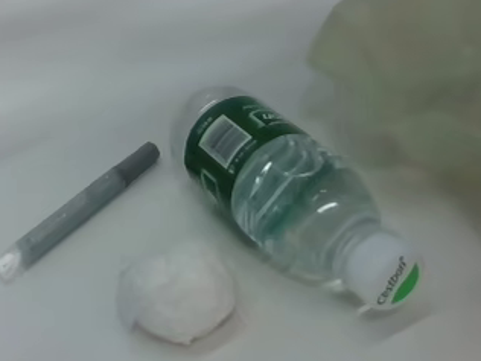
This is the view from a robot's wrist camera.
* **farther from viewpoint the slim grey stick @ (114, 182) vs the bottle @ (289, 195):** slim grey stick
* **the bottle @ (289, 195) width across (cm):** 5.9
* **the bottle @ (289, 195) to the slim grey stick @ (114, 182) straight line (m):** 0.139
